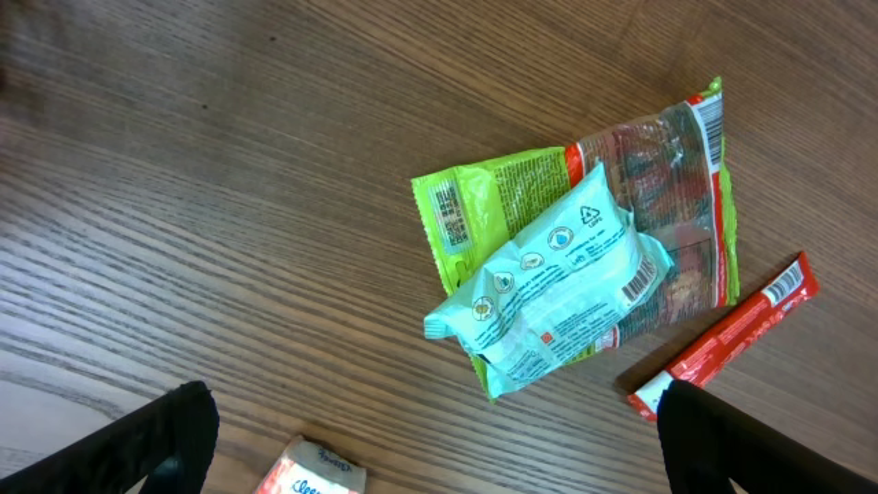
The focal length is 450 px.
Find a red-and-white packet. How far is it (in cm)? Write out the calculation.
Position in the image: (793, 287)
Opposite edges: (639, 413), (811, 270)
Apparent span = sqrt((811 - 639)**2 + (413 - 270)**2) = 224 px
True span ~ 15.2 cm
Depth = focal length * true span / apparent span = 450 * 15.2 / 224 = 30.5 cm
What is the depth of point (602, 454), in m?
0.31
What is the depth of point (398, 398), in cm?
27.3
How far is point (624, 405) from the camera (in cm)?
30.6
